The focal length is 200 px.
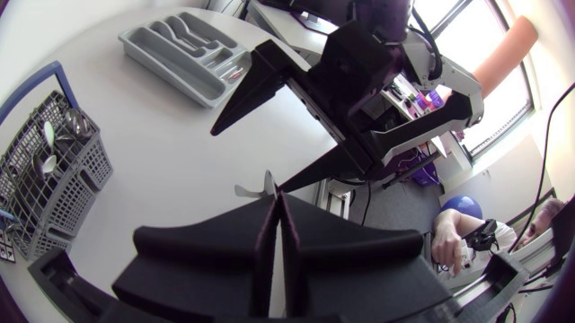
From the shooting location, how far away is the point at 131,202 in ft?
0.87

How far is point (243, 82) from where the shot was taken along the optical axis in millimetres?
166

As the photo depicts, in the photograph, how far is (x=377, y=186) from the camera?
1783 millimetres

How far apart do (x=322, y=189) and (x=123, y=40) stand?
617mm

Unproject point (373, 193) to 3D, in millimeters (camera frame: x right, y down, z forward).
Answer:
(863, 431, 1690)

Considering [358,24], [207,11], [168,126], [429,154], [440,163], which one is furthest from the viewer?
[440,163]

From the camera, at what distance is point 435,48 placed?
0.14 metres

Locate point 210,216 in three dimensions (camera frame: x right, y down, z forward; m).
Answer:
(-0.118, 0.122, 0.324)

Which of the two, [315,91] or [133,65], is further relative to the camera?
[133,65]

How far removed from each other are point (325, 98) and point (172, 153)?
30.9 cm

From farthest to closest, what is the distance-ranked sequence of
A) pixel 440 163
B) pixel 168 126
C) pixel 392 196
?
1. pixel 440 163
2. pixel 392 196
3. pixel 168 126

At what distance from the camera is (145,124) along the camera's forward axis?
348 millimetres

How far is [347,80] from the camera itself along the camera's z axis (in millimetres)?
139

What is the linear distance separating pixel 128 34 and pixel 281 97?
0.49 meters

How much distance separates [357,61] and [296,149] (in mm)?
400

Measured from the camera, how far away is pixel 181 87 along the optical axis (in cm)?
40.1

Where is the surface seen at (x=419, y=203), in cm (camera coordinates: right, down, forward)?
(175.7, 71.4, 204.6)

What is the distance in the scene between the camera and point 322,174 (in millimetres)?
153

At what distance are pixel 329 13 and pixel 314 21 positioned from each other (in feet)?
0.64

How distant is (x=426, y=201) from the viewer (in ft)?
7.15

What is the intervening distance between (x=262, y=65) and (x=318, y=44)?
3.502 feet

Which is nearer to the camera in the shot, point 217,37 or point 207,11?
point 217,37
